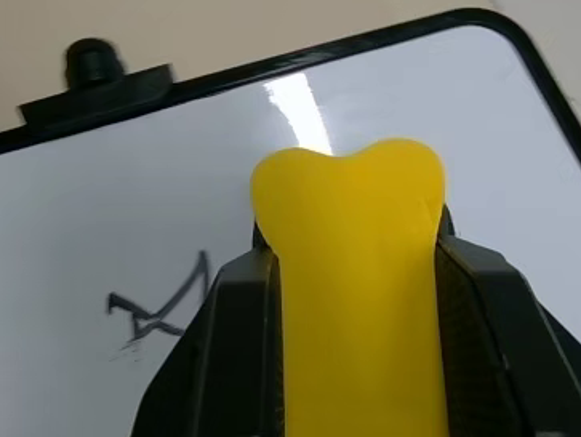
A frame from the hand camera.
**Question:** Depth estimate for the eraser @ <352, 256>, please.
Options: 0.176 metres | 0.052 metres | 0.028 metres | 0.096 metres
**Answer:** 0.096 metres

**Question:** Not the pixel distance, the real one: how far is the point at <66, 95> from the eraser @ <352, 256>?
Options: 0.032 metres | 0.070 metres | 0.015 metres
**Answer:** 0.070 metres

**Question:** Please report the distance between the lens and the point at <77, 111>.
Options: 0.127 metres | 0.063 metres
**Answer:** 0.127 metres

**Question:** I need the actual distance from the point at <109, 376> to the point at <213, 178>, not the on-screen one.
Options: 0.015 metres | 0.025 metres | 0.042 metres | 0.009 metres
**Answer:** 0.042 metres

